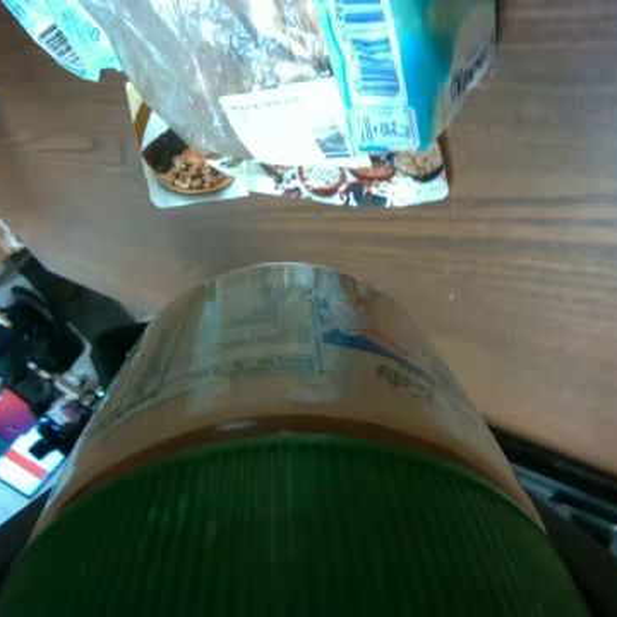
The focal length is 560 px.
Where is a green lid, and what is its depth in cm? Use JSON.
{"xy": [287, 523], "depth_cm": 5.5}
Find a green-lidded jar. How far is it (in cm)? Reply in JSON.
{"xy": [287, 485], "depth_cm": 5.8}
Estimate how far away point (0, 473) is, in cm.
326.8
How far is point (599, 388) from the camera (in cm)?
26.1
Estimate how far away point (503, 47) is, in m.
0.17
